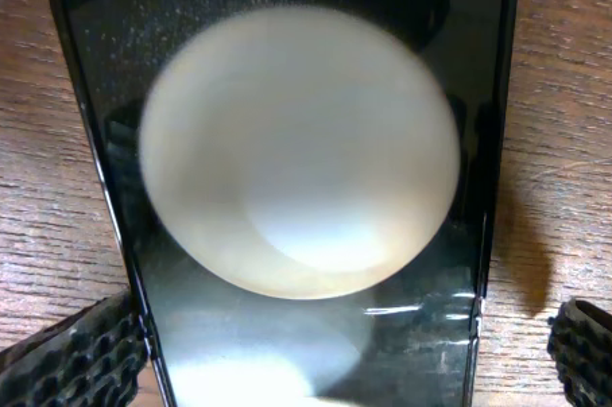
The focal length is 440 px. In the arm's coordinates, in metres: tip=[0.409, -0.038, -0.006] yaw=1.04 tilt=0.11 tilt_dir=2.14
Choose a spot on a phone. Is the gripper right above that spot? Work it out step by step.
Phone: at (374, 347)
Where the gripper would land: (356, 316)
Gap right in the picture ≈ 0.004 m
Gap up in the picture ≈ -0.009 m
Picture right, in the arm's axes = (cos(yaw), sin(yaw)) = (cos(1.04), sin(1.04)) = (0.506, 0.862)
Picture up, in the arm's axes = (-sin(yaw), cos(yaw)) = (-0.862, 0.506)
Move = gap right × picture right + gap up × picture up = 0.004 × (0.506, 0.862) + (-0.009) × (-0.862, 0.506) = (0.010, -0.001) m
Goal = tip + move = (0.409, -0.038) + (0.010, -0.001) = (0.419, -0.039) m
Length of the move = √(0.010² + (-0.001)²) = 0.010 m
Lined up (within 0.02 m)? 0.010 < 0.02, so yes
